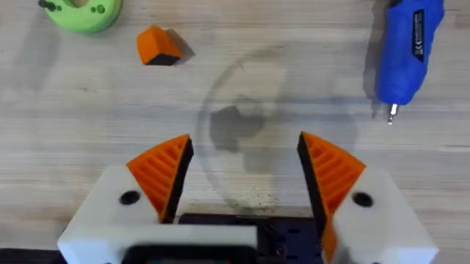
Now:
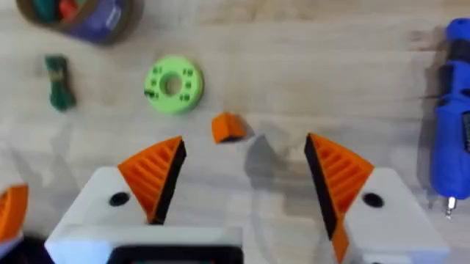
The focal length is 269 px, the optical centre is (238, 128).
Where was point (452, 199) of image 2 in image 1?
[395, 105]
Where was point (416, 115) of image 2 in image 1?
[368, 20]
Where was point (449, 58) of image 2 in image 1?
out of view
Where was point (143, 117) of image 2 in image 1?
[46, 39]
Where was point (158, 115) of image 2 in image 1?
[67, 35]
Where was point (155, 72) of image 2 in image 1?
out of view
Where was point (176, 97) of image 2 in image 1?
[86, 8]
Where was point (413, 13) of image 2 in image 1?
out of view
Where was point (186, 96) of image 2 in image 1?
[100, 7]
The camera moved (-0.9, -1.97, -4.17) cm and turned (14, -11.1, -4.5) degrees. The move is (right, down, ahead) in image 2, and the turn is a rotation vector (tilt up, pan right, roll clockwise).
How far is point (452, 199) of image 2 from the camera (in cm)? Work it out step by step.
Match in image 1: (395, 105)
Lens distortion: small
Without the rotation = (395, 105) rotated by (-14, 11.1, 4.5) degrees = (477, 190)
Disparity in x = 477 - 452 = 25 px
Pixels from centre = 477 - 238 = 239 px
Depth = (focal length * move right - pixels from centre * move ahead) / disparity = (269 * (-0.9) - 239 * (-4.17)) / 25 = (-242.1 - (-996.63)) / 25 = 754.53 / 25 = 30.2 cm
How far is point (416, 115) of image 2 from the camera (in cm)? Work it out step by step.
Match in image 1: (368, 20)
Lens distortion: small
Without the rotation = (368, 20) rotated by (-14, 11.1, 4.5) degrees = (435, 95)
Disparity in y = 95 - 115 = -20 px
Pixels from centre = 95 - 128 = -33 px
Depth = (focal length * move down - pixels from centre * move ahead) / disparity = (269 * (-1.97) - (-33) * (-4.17)) / (-20) = (-529.93 - 137.61) / (-20) = -667.54 / (-20) = 33.4 cm
